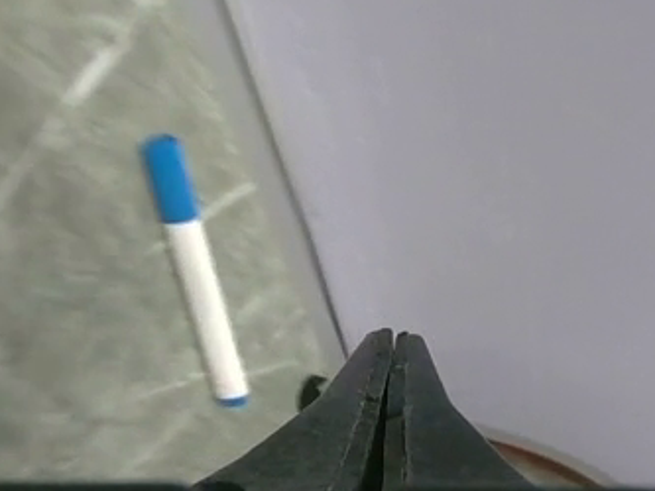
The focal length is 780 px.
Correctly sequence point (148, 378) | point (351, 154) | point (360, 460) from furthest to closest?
point (351, 154)
point (148, 378)
point (360, 460)

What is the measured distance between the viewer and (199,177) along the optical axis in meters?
0.302

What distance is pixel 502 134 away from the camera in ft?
1.046

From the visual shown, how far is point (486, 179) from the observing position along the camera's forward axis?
0.342m

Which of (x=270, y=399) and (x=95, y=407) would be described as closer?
(x=95, y=407)

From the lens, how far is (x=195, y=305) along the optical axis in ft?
0.999

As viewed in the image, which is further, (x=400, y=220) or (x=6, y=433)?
(x=400, y=220)

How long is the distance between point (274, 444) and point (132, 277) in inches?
7.76

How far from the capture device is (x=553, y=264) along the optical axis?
35.9cm

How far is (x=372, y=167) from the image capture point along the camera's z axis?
37.0 cm

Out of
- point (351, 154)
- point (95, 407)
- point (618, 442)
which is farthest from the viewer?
point (618, 442)

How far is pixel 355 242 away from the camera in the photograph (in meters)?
0.415

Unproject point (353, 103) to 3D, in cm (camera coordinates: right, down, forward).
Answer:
(1.2, -6.3, 34.6)

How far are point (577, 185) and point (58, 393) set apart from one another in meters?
0.213

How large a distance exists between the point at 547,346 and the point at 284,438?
1.103ft

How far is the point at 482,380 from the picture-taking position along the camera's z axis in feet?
1.485

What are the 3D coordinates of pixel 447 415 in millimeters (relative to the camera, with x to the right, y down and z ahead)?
(15, 22, 98)

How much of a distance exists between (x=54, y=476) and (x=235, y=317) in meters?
0.101

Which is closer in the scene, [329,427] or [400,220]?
[329,427]

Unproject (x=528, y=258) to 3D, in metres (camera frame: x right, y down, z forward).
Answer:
(0.096, 0.006, 0.364)

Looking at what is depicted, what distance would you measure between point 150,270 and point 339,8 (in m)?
0.127

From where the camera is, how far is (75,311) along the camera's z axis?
257 millimetres

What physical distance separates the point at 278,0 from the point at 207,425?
179 millimetres
